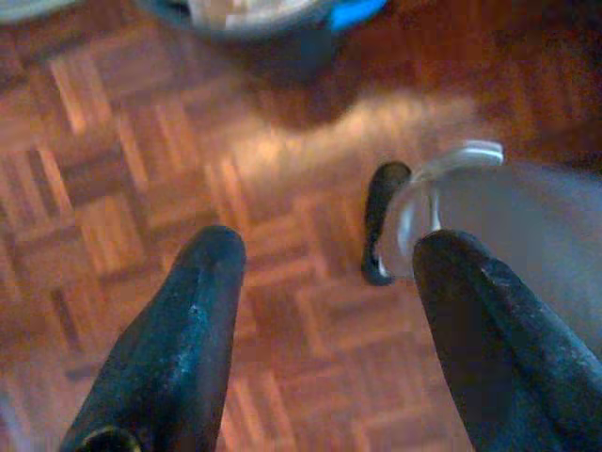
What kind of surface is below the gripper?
It is a brown wooden surface with a parquet pattern.

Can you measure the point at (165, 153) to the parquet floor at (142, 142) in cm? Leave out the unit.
4.4

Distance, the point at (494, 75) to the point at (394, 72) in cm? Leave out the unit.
16.0

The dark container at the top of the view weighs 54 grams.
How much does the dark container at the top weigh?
The dark container weighs 54 grams.

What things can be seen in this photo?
Two dark gripper fingers, a pale curved object with a shiny rim, a slim black object, a dark container and a bit of something bright blue are in view.

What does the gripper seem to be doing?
Reaching for or holding the pale object

